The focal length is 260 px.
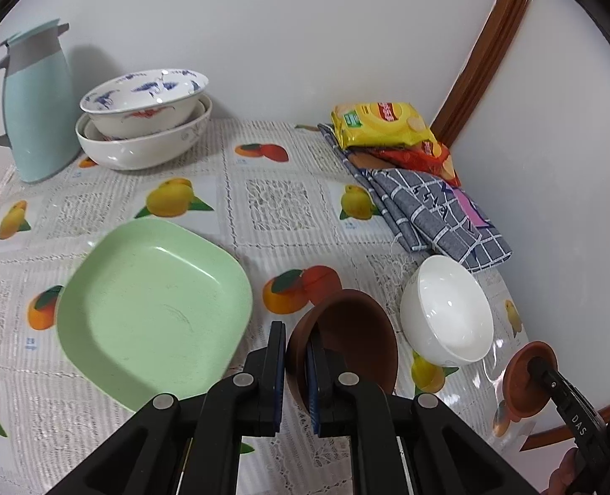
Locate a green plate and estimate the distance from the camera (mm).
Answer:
[150, 308], 176 mm

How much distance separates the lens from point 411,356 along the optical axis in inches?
9.36

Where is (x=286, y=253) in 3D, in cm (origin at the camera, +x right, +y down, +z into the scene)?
(-1.9, 0.6, 26.8)

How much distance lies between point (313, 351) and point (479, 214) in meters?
0.481

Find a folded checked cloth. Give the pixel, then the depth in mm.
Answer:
(435,207), 371 mm

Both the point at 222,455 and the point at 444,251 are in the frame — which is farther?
the point at 444,251

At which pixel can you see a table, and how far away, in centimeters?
[255,173], 33.1 centimeters

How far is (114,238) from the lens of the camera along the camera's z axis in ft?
0.572

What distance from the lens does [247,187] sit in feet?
1.011

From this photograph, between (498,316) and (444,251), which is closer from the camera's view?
(444,251)

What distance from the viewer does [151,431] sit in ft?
0.146

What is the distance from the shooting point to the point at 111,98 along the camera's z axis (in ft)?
0.834

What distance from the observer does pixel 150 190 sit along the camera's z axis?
0.255 meters

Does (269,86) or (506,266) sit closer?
(269,86)

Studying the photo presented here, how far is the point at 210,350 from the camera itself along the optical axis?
17.5 centimetres

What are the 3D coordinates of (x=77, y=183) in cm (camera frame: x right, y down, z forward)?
(-29.6, -9.2, 23.4)

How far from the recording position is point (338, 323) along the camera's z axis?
0.134 meters

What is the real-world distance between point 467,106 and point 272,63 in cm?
49.3

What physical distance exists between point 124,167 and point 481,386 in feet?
1.698

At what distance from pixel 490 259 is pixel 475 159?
0.322 m

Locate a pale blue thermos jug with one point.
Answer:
(36,110)
